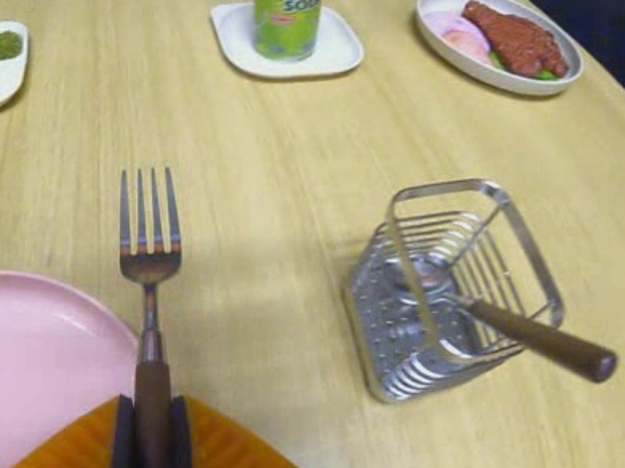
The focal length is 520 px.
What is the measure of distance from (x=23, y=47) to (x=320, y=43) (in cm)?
30.4

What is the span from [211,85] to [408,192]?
0.858ft

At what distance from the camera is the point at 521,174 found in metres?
0.42

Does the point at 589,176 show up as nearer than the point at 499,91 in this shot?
Yes

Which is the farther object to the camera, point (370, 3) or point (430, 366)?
point (370, 3)

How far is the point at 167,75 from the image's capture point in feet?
1.48

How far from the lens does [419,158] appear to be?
0.42 meters

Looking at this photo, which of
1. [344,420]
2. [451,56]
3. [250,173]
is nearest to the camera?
[344,420]

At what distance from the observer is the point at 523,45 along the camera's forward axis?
50.5 cm

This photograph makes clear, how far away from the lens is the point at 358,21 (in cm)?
54.2

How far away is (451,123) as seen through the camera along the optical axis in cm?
45.1

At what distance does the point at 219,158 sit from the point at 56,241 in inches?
5.62

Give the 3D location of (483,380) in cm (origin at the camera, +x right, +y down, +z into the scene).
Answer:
(11.2, 10.3, 30.5)

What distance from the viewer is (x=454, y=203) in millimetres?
394

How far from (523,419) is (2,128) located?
476 millimetres

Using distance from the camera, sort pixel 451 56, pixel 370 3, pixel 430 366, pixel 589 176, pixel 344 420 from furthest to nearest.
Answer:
pixel 370 3
pixel 451 56
pixel 589 176
pixel 344 420
pixel 430 366

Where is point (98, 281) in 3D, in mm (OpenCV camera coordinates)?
(-135, 37, 314)

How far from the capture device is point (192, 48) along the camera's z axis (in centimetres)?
48.2

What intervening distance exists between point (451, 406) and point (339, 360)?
78 millimetres

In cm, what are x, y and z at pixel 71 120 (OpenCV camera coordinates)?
(-20.1, -11.1, 40.0)

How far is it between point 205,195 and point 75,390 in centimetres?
18.0

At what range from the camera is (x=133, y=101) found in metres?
0.42

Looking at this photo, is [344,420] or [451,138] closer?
[344,420]
